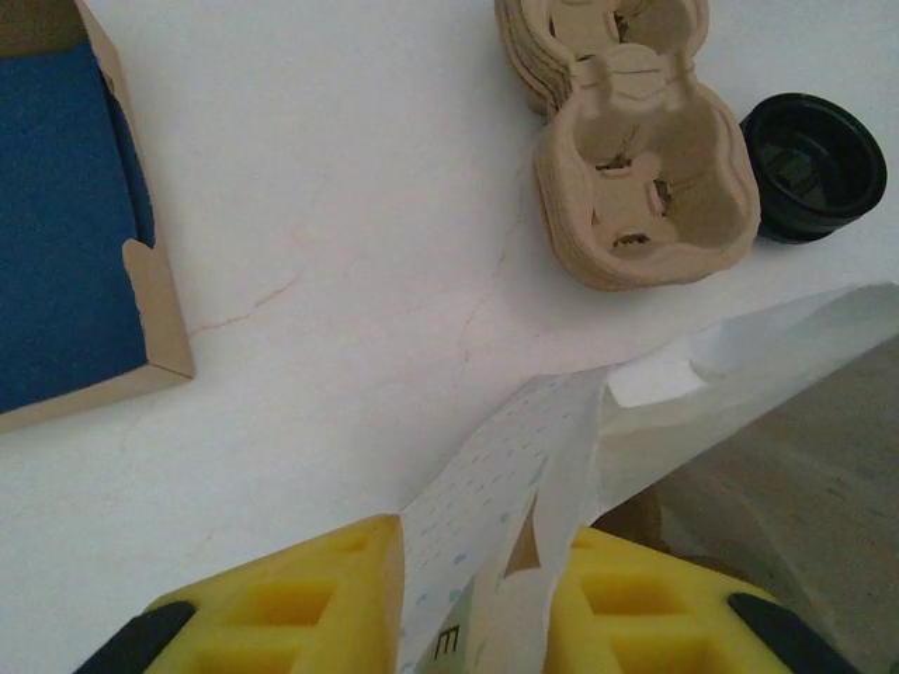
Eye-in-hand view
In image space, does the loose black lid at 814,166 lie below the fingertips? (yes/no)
No.
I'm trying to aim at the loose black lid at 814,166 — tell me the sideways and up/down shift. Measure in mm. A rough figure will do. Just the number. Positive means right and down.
227, -19
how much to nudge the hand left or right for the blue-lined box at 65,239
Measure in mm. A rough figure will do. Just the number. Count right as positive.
-211
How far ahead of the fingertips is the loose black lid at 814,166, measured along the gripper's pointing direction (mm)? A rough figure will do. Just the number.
292
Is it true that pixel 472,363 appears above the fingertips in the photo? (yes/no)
Yes.
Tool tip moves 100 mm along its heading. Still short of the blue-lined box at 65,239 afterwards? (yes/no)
Yes.
